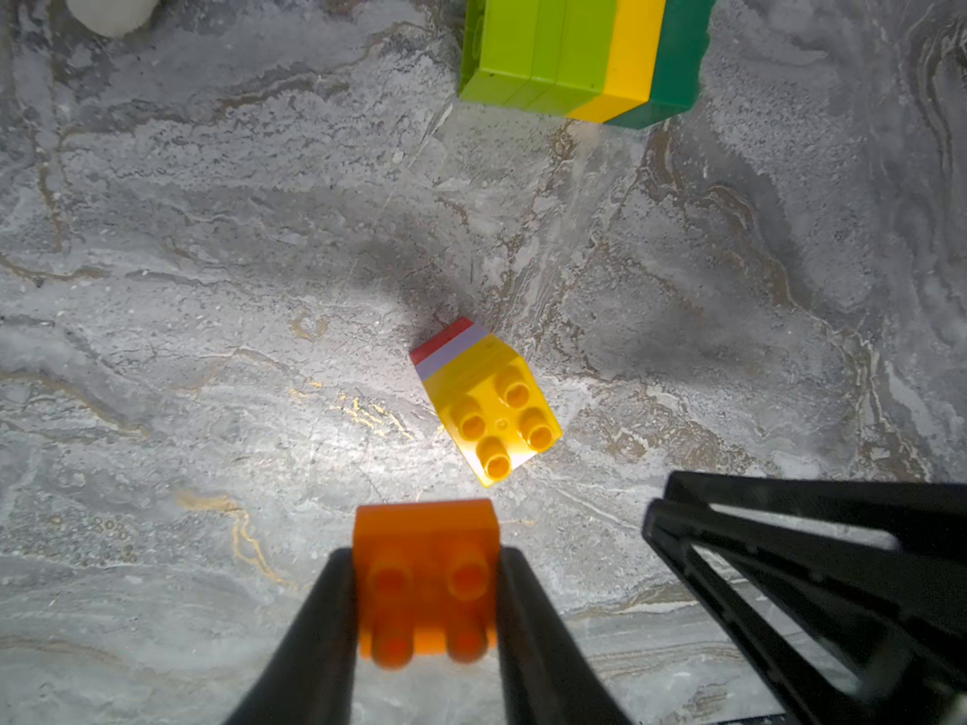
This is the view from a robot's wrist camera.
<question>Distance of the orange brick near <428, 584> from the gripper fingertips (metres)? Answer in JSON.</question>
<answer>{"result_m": 0.010}</answer>
